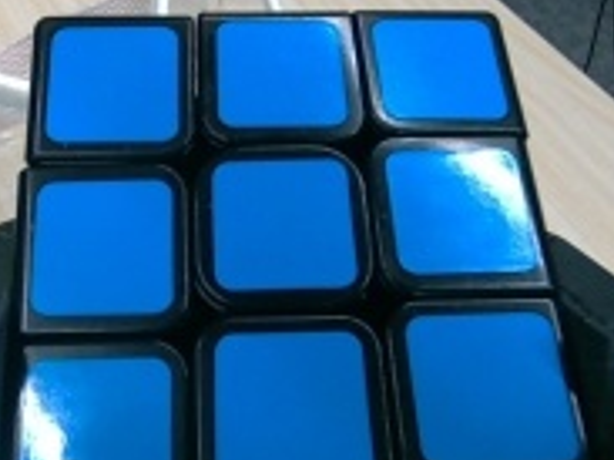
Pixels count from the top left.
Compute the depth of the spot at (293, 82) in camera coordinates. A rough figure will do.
It's 0.09 meters away.
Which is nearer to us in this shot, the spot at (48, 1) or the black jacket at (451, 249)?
I can't spot any black jacket.
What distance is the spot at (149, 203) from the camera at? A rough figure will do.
Approximately 0.08 meters.
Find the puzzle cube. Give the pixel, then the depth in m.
(273, 260), 0.08 meters
